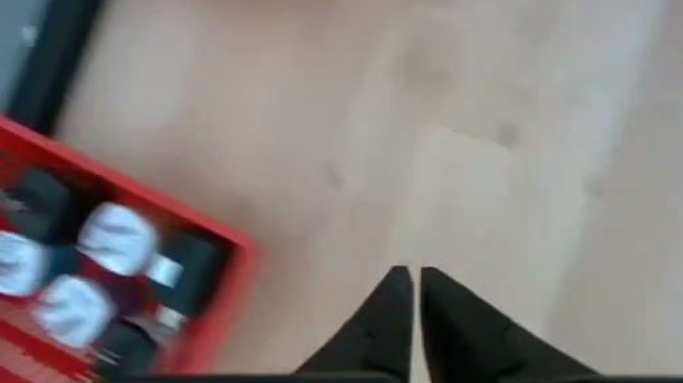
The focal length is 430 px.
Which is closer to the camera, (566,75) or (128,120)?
(566,75)

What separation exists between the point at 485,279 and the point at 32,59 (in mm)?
270

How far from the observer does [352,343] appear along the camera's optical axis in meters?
0.066

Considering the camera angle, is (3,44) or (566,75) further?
(3,44)

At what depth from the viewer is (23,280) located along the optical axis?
0.705 ft

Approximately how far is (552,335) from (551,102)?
0.394ft

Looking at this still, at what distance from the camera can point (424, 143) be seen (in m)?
0.227

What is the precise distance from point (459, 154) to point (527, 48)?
0.067 metres

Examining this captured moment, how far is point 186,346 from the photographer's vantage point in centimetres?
21.0

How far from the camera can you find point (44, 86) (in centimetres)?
24.7

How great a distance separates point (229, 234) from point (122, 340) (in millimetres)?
79

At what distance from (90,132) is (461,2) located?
0.219m

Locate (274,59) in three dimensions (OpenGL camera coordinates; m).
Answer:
(-0.036, 0.073, -0.243)

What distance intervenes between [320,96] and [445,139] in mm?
71

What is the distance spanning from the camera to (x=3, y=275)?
0.708 ft

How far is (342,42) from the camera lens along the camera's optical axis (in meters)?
0.239

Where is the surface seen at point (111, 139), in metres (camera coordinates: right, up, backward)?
(-0.129, 0.029, -0.253)

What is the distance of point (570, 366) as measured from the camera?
5.7 cm

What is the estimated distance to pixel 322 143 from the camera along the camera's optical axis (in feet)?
0.772

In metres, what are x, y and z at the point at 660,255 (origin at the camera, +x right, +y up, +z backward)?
(0.161, -0.032, -0.204)
